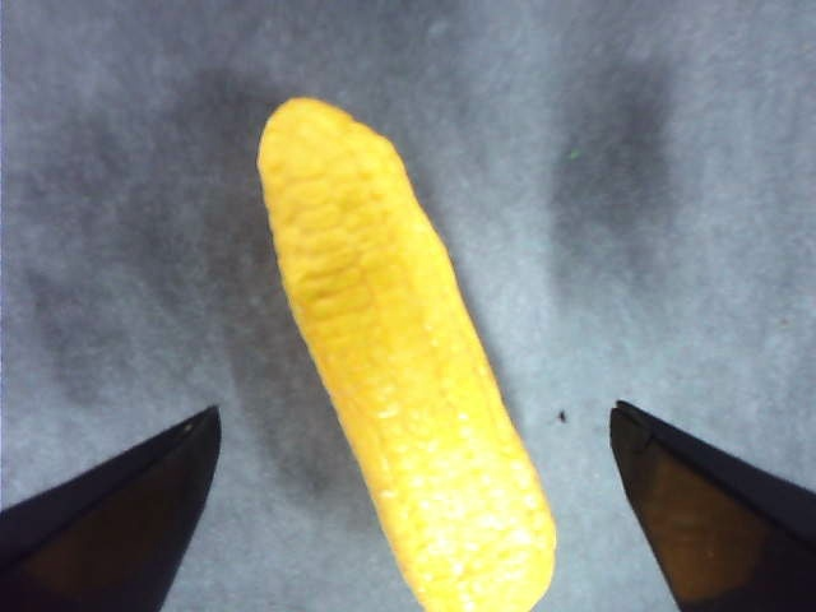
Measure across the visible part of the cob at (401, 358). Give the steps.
Physical size ≈ 3.8 cm
Edges: (327, 388), (474, 329)
Apparent size = √((474 - 327)² + (388 - 329)²) = 158 px
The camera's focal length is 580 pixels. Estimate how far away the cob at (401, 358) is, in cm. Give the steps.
Distance = focal length × physical size / apparent size = 580 × 3.8 / 158 = 13.9 cm
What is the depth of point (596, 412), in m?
0.178
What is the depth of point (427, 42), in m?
0.154
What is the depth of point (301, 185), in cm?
12.8
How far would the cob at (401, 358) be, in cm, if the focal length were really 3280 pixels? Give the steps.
Distance = focal length × physical size / apparent size = 3280 × 3.8 / 158 = 78.9 cm
